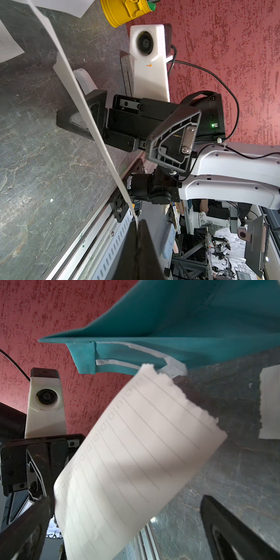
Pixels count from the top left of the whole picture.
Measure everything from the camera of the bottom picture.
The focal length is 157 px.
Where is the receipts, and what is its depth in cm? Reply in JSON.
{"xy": [139, 454], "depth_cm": 9.5}
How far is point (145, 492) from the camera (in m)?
0.091
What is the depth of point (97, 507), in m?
0.106
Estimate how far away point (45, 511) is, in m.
0.089
